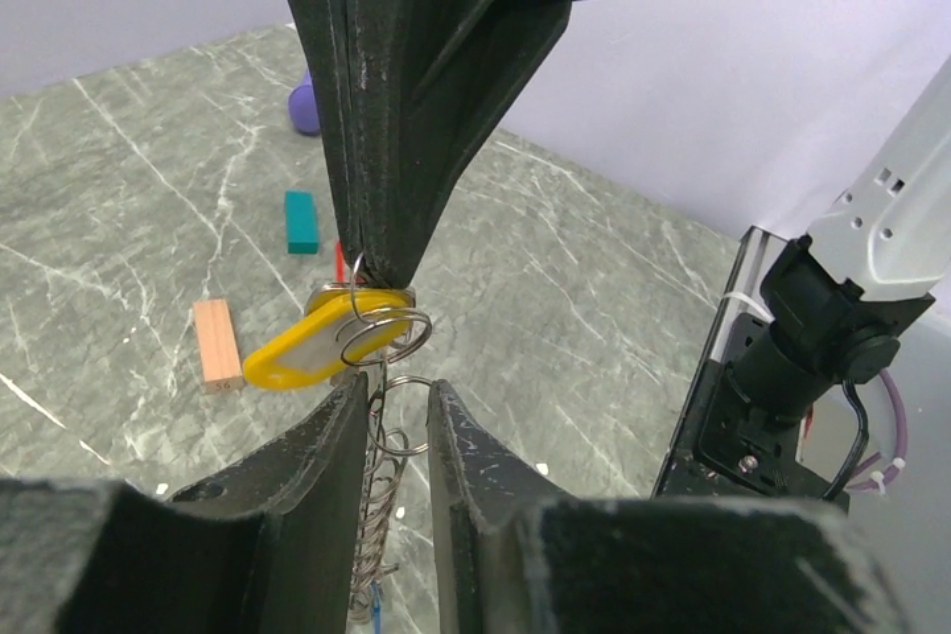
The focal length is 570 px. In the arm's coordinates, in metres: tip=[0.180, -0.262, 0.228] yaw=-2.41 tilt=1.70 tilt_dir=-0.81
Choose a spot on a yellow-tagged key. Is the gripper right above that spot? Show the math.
Yellow-tagged key: at (312, 350)
Going straight down, the gripper lands at: (397, 387)
Offset right in the image ≈ -0.022 m
Offset up in the image ≈ -0.004 m
Image right, in the arm's axes = (cos(yaw), sin(yaw)) = (cos(-2.41), sin(-2.41)) = (-0.744, -0.668)
Image up, in the arm's axes = (-sin(yaw), cos(yaw)) = (0.668, -0.744)
Move = offset right × image right + offset up × image up = -0.022 × (-0.744, -0.668) + (-0.004) × (0.668, -0.744) = (0.014, 0.018) m
New position = tip + move = (0.180, -0.262) + (0.014, 0.018) = (0.194, -0.244) m
Length of the move = √(0.014² + 0.018²) = 0.023 m
Lined up (within 0.02 m)? 0.023 ≥ 0.02, so no
